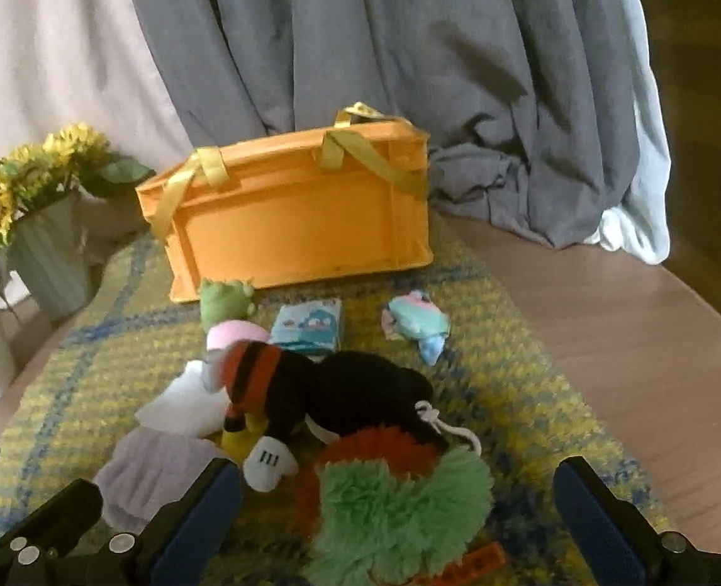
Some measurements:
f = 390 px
camera depth of the crate at 290,216: 0.366 m.
direct distance the crate at 290,216–the pouch at 307,326: 0.131 m.
the pouch at 307,326 camera distance: 0.285 m.
spatial distance the doll at 341,398 to the green pompom at 404,518: 0.075 m.
